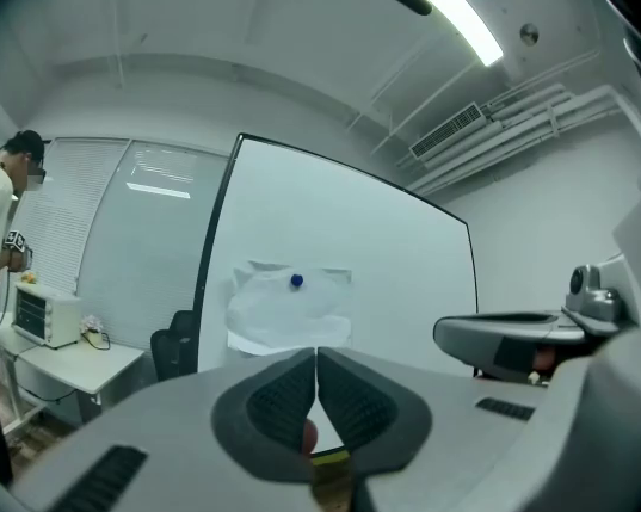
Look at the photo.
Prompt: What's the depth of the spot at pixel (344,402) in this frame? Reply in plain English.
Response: Looks like 8 centimetres.

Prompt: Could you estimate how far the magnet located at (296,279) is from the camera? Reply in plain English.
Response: Roughly 40 centimetres.

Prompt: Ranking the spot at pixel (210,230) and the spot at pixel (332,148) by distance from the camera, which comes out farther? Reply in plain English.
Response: The farther one is the spot at pixel (332,148).

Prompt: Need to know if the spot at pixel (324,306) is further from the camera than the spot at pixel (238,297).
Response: yes

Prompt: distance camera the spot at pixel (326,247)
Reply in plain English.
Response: The depth is 46 centimetres.

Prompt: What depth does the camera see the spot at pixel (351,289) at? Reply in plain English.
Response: About 46 centimetres from the camera.

